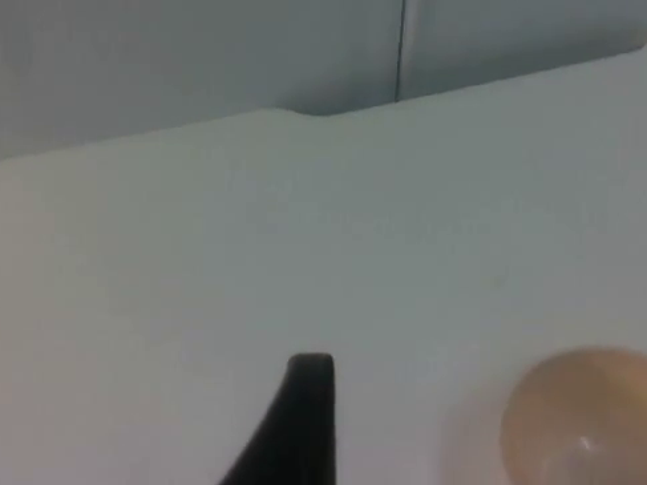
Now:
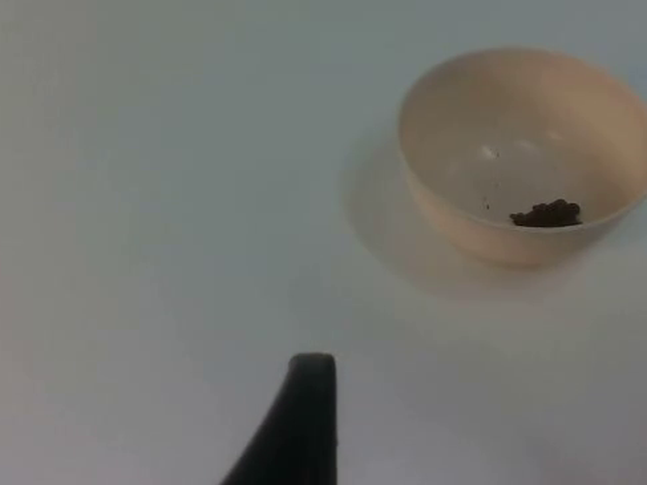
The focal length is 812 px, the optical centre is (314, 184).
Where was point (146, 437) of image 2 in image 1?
out of view
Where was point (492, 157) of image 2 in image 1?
[590, 454]
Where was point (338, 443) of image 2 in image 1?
out of view
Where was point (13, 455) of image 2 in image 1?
out of view
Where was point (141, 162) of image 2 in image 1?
[247, 390]
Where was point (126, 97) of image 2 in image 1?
[242, 310]
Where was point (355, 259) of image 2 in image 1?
out of view
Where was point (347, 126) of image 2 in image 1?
[448, 383]
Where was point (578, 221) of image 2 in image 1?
out of view
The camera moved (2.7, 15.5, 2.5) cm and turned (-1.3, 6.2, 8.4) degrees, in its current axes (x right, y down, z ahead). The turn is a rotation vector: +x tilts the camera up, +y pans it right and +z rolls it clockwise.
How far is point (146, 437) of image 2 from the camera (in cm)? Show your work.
Match in image 1: out of view, so can't triangulate
Depth by eye ≈ 41.4 cm
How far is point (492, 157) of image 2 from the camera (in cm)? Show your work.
Match in image 1: (590, 454)
Lens distortion: small
Without the rotation = (590, 454) rotated by (1.3, -6.2, -8.4) degrees = (527, 390)
Parallax in y = 390 - 157 = 233 px
Pixels from centre = 390 - 184 = 206 px
Depth = (focal length * move down - pixels from centre * move ahead) / parallax = (812 * 15.5 - 206 * 2.5) / 233 = (12586 - 515) / 233 = 12071 / 233 = 51.8 cm
